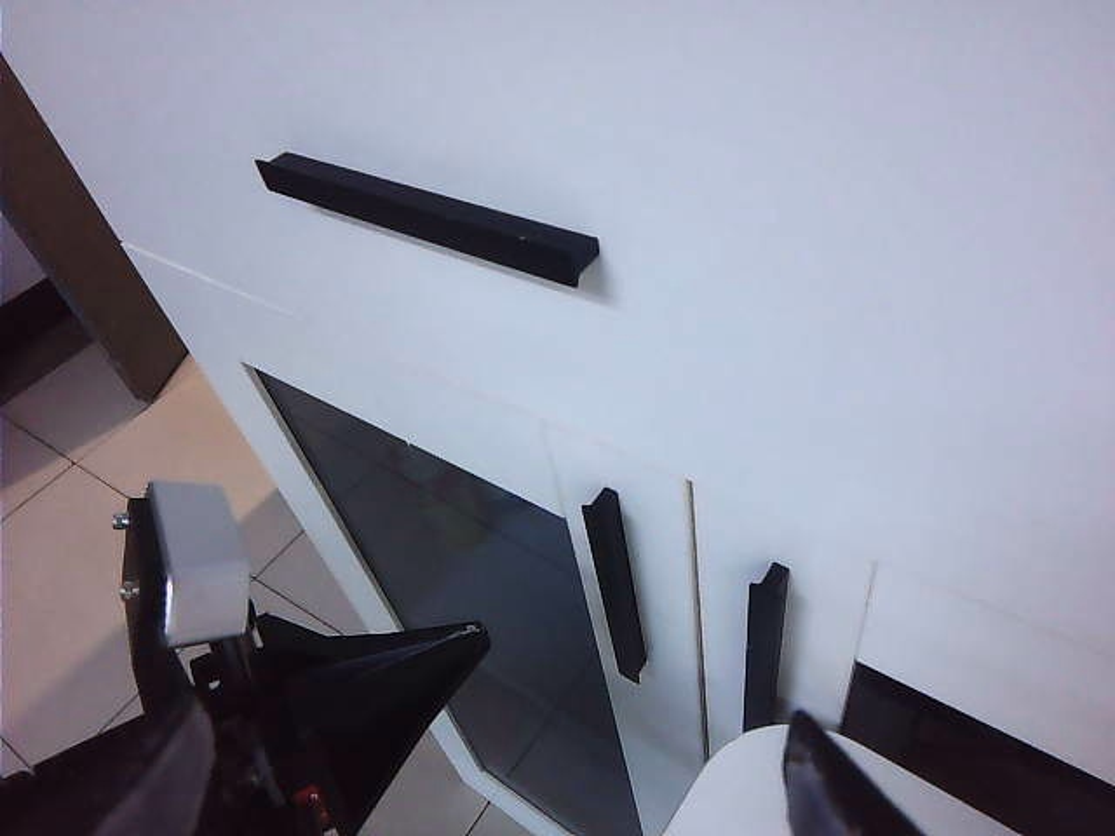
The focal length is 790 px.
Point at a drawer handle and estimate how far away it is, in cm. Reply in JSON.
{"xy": [544, 251], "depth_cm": 23.8}
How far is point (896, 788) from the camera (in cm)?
31.6
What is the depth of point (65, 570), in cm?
136.2
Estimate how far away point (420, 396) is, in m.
0.372
